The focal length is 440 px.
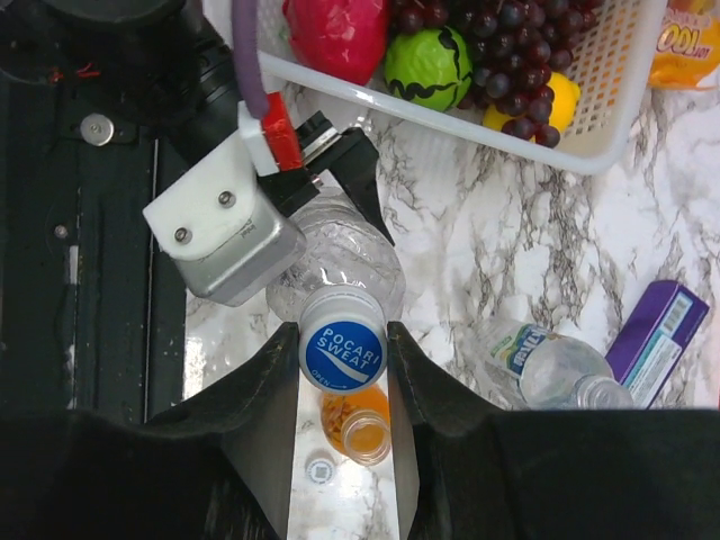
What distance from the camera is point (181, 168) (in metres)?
0.430

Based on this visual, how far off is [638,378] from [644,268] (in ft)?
0.421

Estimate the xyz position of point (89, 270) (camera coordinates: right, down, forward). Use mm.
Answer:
(-260, -2, 415)

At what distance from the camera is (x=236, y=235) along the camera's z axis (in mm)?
152

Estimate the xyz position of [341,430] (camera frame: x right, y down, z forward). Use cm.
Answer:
(-1.8, 12.9, 35.9)

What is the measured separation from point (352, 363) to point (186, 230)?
74 millimetres

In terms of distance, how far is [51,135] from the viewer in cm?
40.6

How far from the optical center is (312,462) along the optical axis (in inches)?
17.41

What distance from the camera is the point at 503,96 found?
1.260ft

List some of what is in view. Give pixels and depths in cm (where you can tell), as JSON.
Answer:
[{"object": "blue cap", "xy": [343, 350], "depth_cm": 13.5}, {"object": "labelled clear bottle", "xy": [551, 365]}]

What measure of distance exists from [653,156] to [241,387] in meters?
0.567

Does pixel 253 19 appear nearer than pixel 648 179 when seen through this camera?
Yes

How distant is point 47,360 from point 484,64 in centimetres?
48.3

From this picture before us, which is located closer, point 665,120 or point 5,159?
point 5,159

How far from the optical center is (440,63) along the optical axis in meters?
0.372

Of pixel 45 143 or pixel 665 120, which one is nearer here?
pixel 45 143

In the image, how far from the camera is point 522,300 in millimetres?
481

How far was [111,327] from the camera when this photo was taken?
421 millimetres
